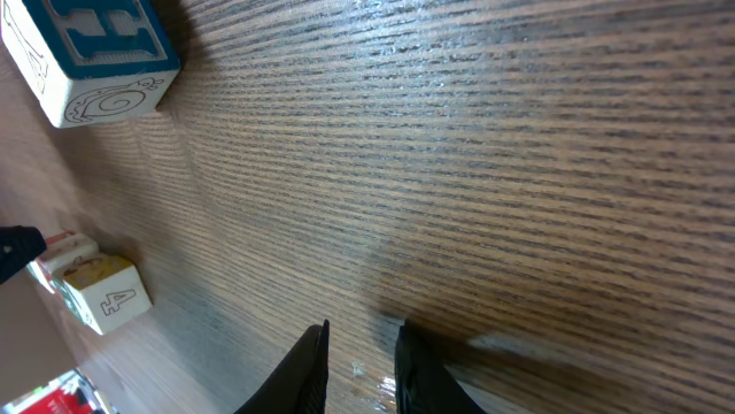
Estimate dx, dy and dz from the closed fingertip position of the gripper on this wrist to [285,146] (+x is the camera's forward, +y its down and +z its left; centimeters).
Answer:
(0.0, -5.0, 2.0)

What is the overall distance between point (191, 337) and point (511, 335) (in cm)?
18.5

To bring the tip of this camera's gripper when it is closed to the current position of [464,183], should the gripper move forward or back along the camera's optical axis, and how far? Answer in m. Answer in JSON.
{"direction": "back", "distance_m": 0.026}

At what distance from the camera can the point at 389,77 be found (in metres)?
0.07

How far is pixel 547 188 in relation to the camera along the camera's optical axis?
0.198 ft

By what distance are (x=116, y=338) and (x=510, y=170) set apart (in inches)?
15.66

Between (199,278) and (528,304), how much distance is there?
141mm

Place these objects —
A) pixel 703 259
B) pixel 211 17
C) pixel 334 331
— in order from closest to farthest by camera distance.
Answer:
pixel 703 259 → pixel 211 17 → pixel 334 331

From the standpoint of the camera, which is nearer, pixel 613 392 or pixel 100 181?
pixel 613 392

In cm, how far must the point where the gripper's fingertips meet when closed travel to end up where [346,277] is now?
1.7

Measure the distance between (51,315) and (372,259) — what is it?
79.3 cm

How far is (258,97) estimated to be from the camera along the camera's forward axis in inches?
3.69

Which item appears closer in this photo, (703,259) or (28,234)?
(703,259)

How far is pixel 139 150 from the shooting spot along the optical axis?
14.9 cm

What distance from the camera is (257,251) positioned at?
0.406 feet

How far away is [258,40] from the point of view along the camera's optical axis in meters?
0.09

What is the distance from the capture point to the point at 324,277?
0.351ft

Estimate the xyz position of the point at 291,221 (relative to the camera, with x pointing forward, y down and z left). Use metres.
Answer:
(0.106, 0.004, 0.021)

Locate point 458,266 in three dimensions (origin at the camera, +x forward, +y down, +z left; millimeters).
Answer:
(77, 13, -20)

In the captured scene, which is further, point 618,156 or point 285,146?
point 285,146

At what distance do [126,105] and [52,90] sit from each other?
1.9 cm

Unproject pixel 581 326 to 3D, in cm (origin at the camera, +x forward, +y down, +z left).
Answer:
(6.6, 2.2, -3.9)

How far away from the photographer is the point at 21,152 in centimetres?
27.4

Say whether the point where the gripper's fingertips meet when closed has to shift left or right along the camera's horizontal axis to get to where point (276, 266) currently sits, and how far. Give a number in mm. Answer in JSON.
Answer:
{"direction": "left", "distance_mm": 28}

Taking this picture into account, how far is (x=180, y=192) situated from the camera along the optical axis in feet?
0.47

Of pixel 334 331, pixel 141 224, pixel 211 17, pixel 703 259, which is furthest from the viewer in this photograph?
pixel 141 224

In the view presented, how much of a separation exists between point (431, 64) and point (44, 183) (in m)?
0.32
